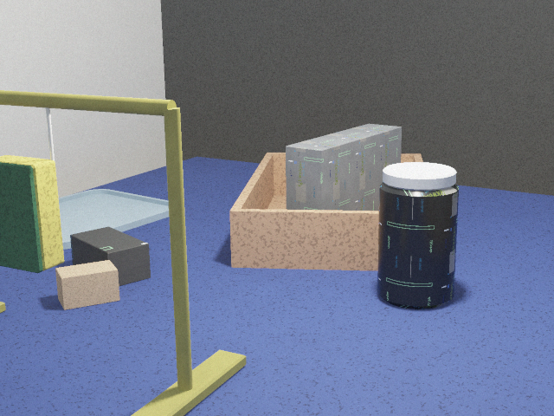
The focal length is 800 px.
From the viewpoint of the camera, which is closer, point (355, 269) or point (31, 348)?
point (31, 348)

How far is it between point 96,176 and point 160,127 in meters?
0.218

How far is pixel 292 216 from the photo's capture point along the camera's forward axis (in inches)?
39.47

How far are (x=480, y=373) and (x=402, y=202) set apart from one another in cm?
20.4

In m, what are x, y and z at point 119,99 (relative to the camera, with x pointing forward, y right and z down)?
(0.647, -0.127, -0.088)

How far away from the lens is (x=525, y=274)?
0.989 meters

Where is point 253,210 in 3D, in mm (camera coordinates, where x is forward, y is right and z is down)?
(1013, -30, 3)

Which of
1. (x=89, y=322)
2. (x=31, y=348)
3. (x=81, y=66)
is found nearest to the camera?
(x=31, y=348)

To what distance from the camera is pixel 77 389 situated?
2.353ft

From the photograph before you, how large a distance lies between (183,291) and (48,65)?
0.917m

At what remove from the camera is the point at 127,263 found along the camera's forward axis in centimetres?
96.9

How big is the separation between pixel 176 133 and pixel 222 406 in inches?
9.33

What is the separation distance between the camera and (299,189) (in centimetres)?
103.8

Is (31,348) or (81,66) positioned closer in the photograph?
(31,348)

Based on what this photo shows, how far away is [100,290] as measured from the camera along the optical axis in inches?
35.82

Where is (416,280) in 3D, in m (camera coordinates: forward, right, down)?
(0.871, 0.152, 0.079)

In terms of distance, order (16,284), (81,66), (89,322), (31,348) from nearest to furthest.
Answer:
(31,348) → (89,322) → (16,284) → (81,66)

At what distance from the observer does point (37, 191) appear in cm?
68.6

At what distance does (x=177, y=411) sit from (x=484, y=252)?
0.559 meters

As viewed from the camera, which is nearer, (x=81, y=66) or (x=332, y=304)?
(x=332, y=304)

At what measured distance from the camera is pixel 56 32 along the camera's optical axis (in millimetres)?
1459

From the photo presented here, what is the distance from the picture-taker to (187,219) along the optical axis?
1250 mm

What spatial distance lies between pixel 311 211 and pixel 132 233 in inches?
12.42
